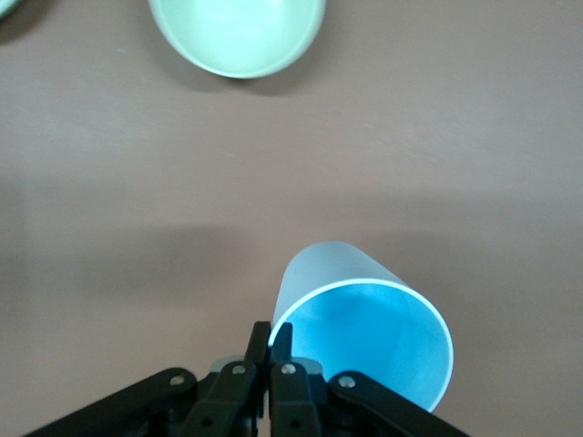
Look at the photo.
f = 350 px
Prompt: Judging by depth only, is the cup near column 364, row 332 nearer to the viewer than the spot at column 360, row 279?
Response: Nope

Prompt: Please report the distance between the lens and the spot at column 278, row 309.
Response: 157 mm

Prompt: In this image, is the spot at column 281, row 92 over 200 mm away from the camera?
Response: Yep

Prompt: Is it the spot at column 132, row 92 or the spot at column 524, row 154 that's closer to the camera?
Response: The spot at column 132, row 92

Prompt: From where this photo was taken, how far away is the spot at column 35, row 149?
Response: 332 mm

